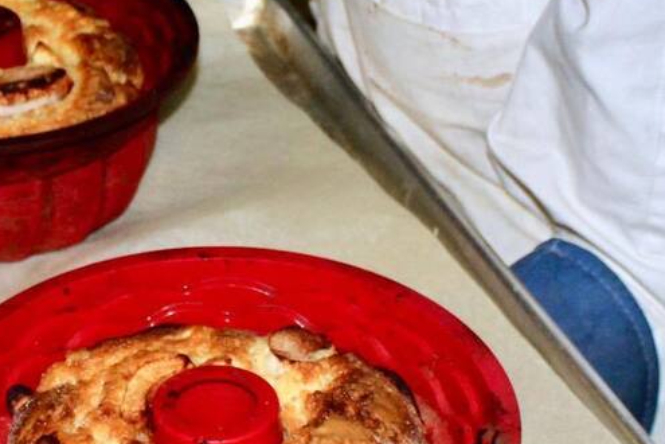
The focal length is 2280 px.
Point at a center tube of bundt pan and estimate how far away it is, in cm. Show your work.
Location: (215, 415)
Edges: (151, 415), (280, 413)
Apparent span = √((280 - 151)² + (415 - 413)²) = 129 px
True span ≈ 5.6 cm
Distance from the camera = focal length · true span / apparent span = 2280 · 5.6 / 129 = 99.0 cm
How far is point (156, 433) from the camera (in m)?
0.982
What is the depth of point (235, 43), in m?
1.459
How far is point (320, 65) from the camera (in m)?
1.405
